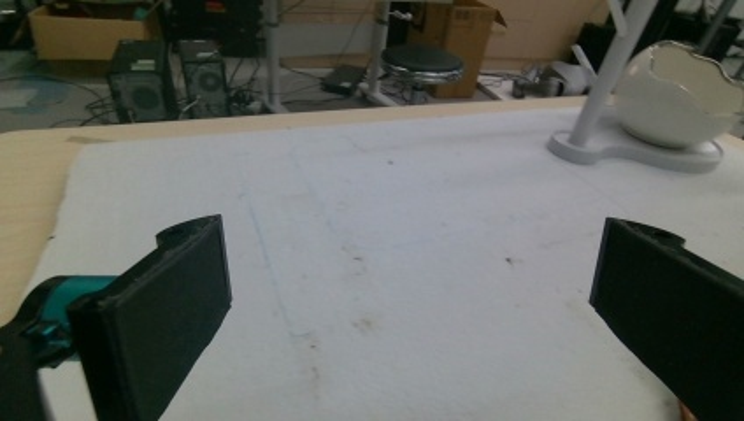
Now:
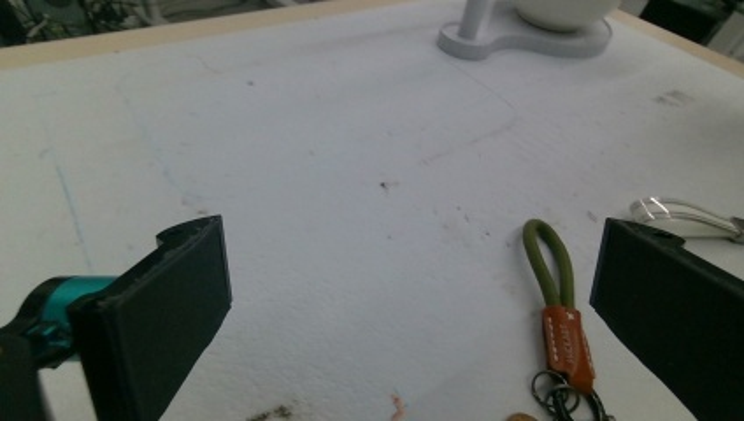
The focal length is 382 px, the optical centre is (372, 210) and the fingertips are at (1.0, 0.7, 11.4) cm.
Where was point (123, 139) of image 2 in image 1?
[296, 193]
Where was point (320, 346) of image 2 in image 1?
[461, 387]
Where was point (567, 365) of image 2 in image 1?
out of view
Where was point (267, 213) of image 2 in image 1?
[411, 268]
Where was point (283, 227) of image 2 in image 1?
[425, 281]
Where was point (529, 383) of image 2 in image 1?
out of view
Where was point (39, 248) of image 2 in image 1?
[239, 265]
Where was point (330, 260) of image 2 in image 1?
[466, 316]
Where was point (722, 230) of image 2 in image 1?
out of view
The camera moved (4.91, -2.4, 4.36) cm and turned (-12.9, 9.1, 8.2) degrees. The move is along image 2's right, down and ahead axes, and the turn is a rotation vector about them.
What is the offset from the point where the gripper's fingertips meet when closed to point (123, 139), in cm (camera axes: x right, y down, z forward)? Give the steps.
Match in image 1: (296, 193)
Lens distortion: small
With the camera's turn undone = (296, 193) rotated by (12.9, -9.1, -8.2) degrees = (218, 118)
Shift in x = 218 − 123 = 95 px
Pixels from centre = 218 − 372 = -154 px
Depth = (focal length × move right − pixels from centre × move ahead) / shift = (382 × 4.91 − (-154) × 4.36) / 95 = (1875.62 − (-671.44)) / 95 = 2547.06 / 95 = 26.8 cm
Right of the camera = (x − centre x) × depth / focal length = (123 − 372) × 26.8 / 382 = -17.5 cm
Down from the camera = (y − centre y) × depth / focal length = (139 − 210) × 26.8 / 382 = -5.0 cm
From the fingertips = (right, down, depth) − fingertips = (-17.5, -5.0, 26.8) − (1.0, 0.7, 11.4) = (-18.5, -5.7, 15.4) cm
If I closed now, would that point be between the fingertips? no
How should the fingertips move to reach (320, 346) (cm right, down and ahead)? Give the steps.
Match in image 1: (461, 387)
Lens distortion: small
With the camera's turn undone = (461, 387) rotated by (12.9, -9.1, -8.2) degrees = (411, 279)
Shift in x = 411 − 320 = 91 px
Pixels from centre = 411 − 372 = 39 px
Depth = (focal length × move right − pixels from centre × move ahead) / shift = (382 × 4.91 − 39 × 4.36) / 91 = (1875.62 − 170.04) / 91 = 1705.58 / 91 = 18.7 cm
Right of the camera = (x − centre x) × depth / focal length = (320 − 372) × 18.7 / 382 = -2.5 cm
Down from the camera = (y − centre y) × depth / focal length = (346 − 210) × 18.7 / 382 = 6.7 cm
From the fingertips = (right, down, depth) − fingertips = (-2.5, 6.7, 18.7) − (1.0, 0.7, 11.4) = (-3.5, 6.0, 7.3) cm
If I closed now, would that point be between the fingertips? no
